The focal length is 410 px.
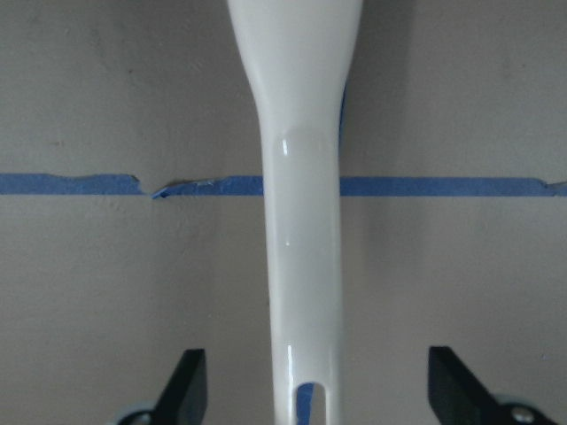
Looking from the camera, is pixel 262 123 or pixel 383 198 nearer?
pixel 262 123

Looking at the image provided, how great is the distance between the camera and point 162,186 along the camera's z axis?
0.603 feet

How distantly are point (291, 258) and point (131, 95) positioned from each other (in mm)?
96

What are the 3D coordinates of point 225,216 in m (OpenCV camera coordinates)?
(-0.028, 0.001, 0.193)

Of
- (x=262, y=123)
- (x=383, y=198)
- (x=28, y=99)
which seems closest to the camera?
(x=262, y=123)

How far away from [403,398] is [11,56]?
10.84 inches

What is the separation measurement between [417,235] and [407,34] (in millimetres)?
95

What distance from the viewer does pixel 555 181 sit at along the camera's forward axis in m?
0.197

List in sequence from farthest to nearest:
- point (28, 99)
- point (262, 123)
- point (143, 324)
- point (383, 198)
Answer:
1. point (143, 324)
2. point (383, 198)
3. point (28, 99)
4. point (262, 123)

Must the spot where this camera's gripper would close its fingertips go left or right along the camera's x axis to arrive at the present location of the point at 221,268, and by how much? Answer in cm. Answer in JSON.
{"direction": "left", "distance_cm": 4.4}

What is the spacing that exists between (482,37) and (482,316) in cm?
15.2

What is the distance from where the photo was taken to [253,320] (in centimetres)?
22.4

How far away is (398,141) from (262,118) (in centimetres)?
8.1

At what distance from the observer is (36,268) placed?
7.81 inches

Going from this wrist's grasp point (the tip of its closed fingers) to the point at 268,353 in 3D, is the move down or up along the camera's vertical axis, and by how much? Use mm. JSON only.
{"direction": "down", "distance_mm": 23}

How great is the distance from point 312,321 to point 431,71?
113mm

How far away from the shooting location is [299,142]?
121 millimetres

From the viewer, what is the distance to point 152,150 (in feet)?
0.576

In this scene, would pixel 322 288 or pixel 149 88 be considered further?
pixel 149 88

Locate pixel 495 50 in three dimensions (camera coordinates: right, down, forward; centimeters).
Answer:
(8.6, -6.7, 16.6)

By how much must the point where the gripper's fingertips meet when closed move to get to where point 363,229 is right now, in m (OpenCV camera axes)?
(0.026, -0.050, 0.041)

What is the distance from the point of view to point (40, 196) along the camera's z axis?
0.595 ft

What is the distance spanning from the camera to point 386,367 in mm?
248

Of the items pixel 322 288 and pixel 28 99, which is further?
pixel 28 99

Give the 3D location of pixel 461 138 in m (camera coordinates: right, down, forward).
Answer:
(0.079, -0.034, 0.183)

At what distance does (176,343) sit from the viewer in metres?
0.227

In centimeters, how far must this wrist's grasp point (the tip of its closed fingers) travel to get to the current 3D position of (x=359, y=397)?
12.0
